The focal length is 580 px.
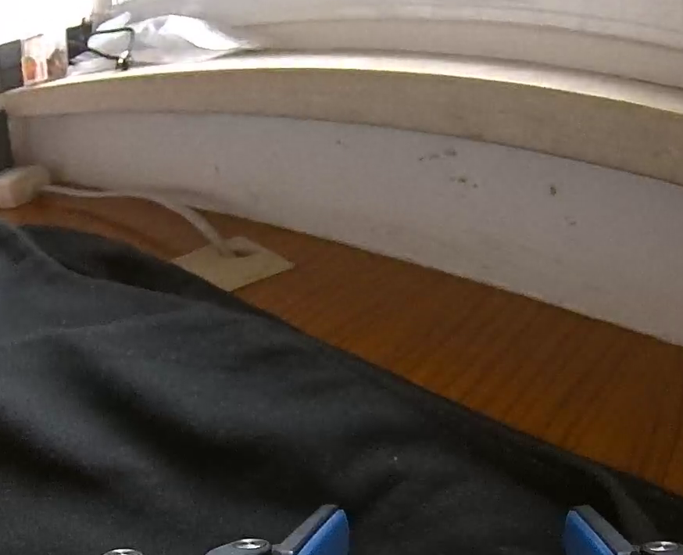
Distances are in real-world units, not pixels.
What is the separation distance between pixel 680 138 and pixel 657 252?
0.220ft

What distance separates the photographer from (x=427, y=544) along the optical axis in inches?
4.90

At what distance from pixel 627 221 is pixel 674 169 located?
0.051 m

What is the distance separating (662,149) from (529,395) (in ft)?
0.367

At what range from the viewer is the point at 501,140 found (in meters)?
0.240

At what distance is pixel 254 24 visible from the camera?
0.457 metres

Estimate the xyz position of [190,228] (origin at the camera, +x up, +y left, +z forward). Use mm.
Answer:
(35, 103, 385)

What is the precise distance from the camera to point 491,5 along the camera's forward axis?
34.6 centimetres

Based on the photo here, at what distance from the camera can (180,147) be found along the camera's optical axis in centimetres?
40.1

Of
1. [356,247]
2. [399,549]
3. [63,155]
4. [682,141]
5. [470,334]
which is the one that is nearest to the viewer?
[399,549]

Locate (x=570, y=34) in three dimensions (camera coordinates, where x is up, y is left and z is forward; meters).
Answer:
(0.158, -0.133, 0.322)

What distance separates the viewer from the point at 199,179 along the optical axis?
402mm

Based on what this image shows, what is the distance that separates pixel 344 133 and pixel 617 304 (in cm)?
17.6

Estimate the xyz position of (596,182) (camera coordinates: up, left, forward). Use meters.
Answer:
(0.048, -0.115, 0.249)

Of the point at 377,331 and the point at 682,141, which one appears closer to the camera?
the point at 682,141

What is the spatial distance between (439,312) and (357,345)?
49 mm

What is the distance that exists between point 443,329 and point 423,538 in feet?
0.471

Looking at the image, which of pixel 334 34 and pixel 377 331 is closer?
pixel 377 331

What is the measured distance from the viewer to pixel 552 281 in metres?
0.279

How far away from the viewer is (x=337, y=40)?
418mm

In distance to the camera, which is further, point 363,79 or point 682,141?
point 363,79

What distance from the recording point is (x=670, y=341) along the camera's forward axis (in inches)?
9.74

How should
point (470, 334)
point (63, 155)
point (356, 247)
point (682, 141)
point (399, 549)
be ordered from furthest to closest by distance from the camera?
point (63, 155) → point (356, 247) → point (470, 334) → point (682, 141) → point (399, 549)
